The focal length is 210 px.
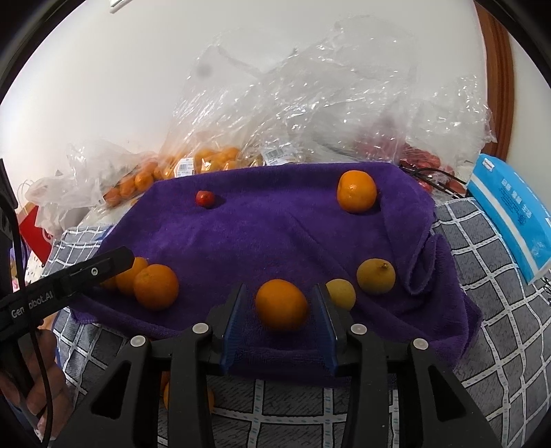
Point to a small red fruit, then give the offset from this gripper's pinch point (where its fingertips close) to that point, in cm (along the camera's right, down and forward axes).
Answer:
(205, 199), offset (-9.0, -7.9, 11.3)

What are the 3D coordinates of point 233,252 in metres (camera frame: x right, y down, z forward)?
(-0.042, 0.016, 0.190)

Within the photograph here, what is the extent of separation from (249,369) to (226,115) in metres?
0.330

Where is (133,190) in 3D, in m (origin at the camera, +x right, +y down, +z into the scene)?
(-0.288, -0.087, 0.339)

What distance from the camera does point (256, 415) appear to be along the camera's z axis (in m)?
0.092

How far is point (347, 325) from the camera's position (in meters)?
0.079

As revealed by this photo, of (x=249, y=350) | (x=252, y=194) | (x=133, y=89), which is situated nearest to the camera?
(x=249, y=350)

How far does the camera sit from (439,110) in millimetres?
237

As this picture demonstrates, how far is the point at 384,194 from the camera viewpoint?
19.9 centimetres

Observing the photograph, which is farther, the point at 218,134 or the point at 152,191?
the point at 218,134

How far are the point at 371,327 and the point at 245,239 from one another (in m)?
0.135

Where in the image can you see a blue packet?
(509,214)

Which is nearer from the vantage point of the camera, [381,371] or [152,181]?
[381,371]

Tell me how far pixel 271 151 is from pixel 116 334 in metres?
0.276

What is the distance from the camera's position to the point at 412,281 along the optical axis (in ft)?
0.406

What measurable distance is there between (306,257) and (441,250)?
10.8cm

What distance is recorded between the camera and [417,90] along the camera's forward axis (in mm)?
262

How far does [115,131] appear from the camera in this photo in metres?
0.363

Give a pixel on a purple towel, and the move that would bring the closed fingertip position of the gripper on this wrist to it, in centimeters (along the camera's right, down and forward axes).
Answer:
(275, 234), offset (-0.5, -3.6, 7.0)

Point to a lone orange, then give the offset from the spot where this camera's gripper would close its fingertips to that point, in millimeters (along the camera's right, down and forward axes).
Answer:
(356, 191), offset (71, -77, 59)

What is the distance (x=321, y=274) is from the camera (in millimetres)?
159
